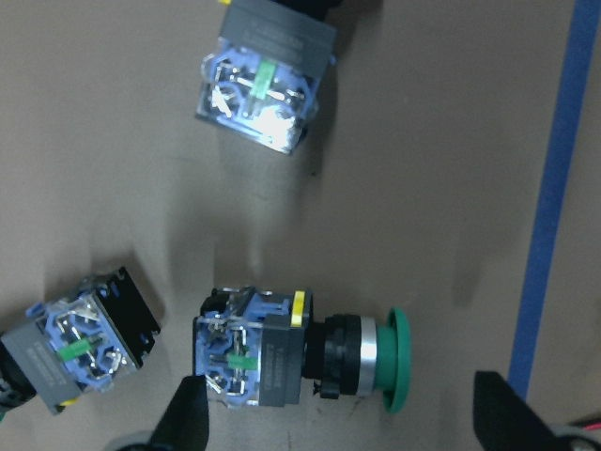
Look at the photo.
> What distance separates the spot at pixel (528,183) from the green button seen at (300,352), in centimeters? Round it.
11 cm
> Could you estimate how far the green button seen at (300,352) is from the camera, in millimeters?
157 mm
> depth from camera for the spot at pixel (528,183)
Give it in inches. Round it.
7 in
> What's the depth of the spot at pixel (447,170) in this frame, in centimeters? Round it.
17 cm
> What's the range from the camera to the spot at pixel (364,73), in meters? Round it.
0.16 m
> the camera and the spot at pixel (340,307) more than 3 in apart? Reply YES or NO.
YES
